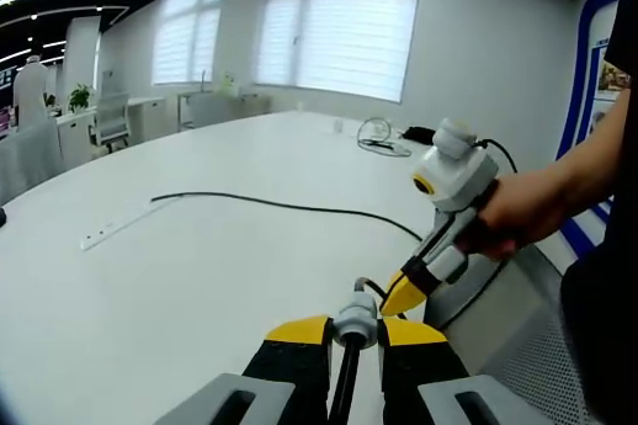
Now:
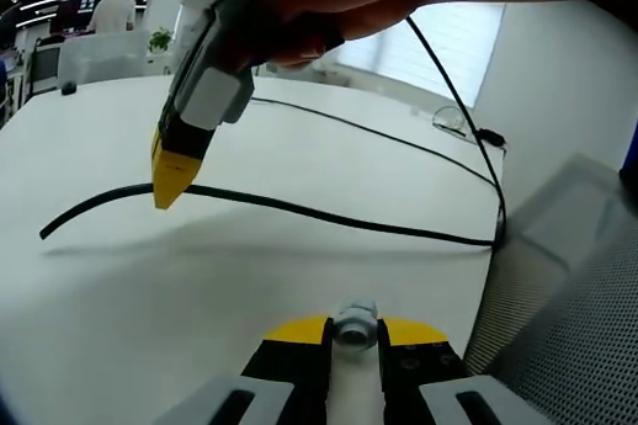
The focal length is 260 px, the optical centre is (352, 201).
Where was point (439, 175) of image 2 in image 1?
[362, 254]
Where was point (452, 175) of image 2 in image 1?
[378, 243]
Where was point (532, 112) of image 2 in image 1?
[462, 94]
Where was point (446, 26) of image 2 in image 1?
[362, 25]
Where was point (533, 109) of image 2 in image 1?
[463, 90]
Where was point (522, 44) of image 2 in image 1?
[442, 28]
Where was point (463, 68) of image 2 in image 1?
[384, 64]
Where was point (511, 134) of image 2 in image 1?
[444, 121]
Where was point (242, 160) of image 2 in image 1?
[167, 329]
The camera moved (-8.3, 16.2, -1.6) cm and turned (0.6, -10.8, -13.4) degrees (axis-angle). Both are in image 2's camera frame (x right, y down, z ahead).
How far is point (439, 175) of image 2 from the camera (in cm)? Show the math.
Same point in image 1: (362, 254)
Lens distortion: small
Without the rotation = (362, 254) rotated by (-0.6, 10.8, 13.4) degrees = (398, 265)
Parallax in y = 265 - 175 = 90 px
Pixels from centre = 265 - 201 = 64 px
Depth = (focal length × move down - pixels from centre × move ahead) / parallax = (260 × 16.2 - 64 × (-1.6)) / 90 = (4212 - (-102.4)) / 90 = 4314.4 / 90 = 47.9 cm
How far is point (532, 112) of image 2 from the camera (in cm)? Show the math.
Same point in image 1: (462, 94)
Lens distortion: too large to triangulate
Estimated depth ≈ 185.3 cm
